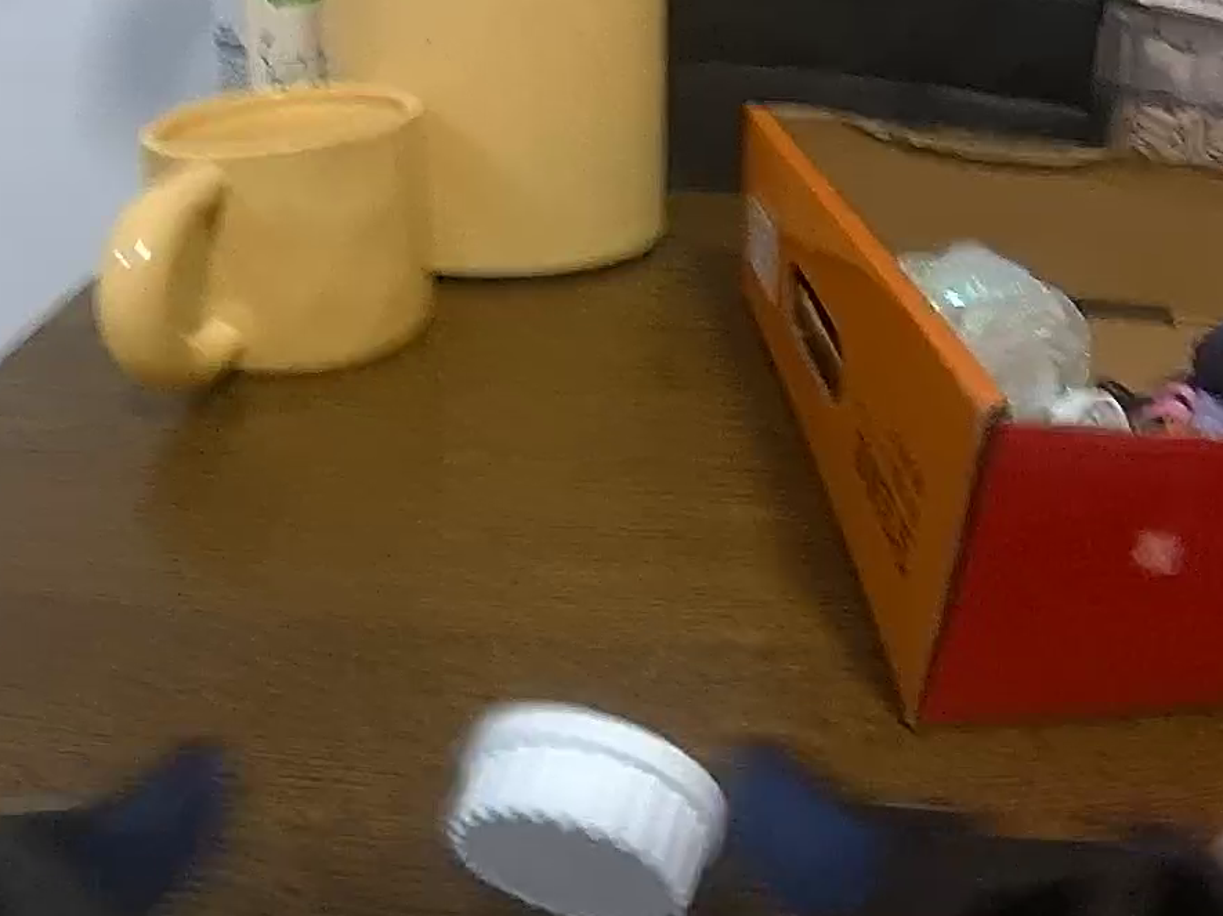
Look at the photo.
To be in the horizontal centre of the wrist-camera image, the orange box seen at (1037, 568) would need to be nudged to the left.
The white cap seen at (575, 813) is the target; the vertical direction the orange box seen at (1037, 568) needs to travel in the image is down.
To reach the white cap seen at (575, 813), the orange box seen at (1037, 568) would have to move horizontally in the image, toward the left.
